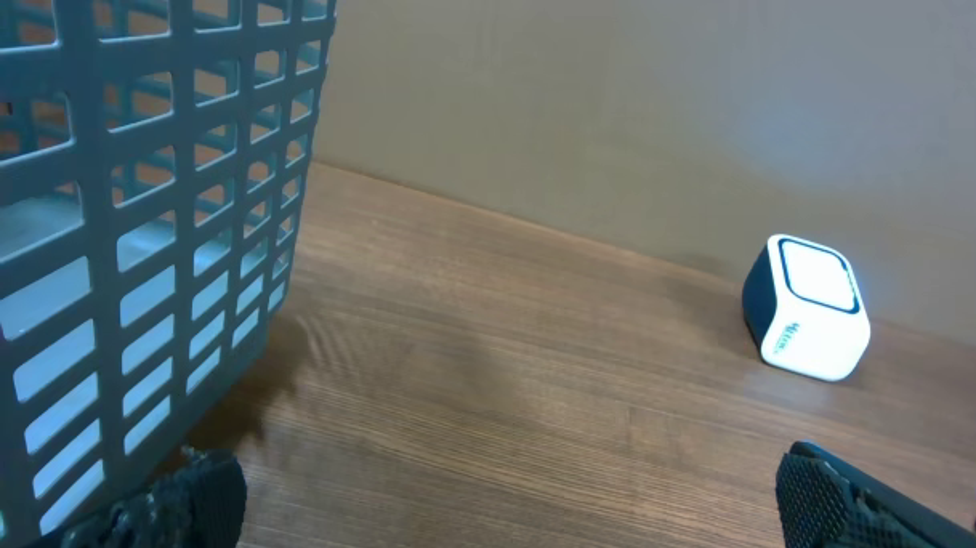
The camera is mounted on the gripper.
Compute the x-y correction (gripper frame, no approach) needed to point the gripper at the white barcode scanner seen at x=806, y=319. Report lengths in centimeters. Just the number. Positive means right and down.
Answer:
(25.6, 15.2)
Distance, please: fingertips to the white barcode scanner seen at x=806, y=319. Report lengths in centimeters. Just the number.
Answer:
44.2
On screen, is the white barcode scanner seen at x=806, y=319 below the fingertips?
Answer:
no
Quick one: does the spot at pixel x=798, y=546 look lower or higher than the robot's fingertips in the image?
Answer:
lower
